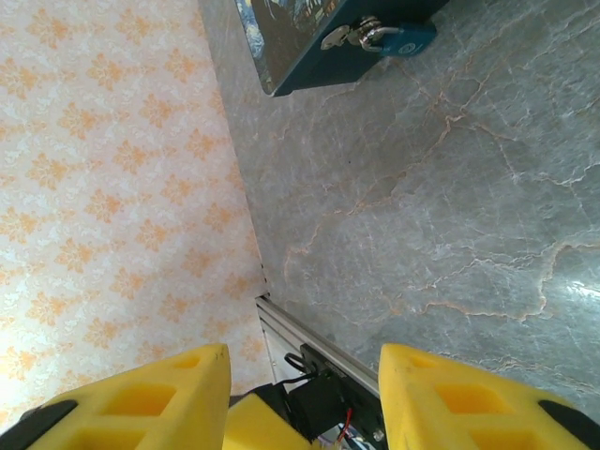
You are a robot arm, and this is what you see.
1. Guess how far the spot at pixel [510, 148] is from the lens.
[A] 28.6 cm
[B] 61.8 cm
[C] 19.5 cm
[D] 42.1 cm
[C]
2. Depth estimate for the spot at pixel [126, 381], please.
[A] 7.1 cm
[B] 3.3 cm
[A]
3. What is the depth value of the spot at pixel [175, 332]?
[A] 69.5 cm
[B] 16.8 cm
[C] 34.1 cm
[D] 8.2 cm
[A]
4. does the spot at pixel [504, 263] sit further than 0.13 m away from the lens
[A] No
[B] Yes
[B]
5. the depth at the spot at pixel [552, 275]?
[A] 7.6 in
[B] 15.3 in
[A]
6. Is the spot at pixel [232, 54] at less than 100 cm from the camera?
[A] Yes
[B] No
[A]
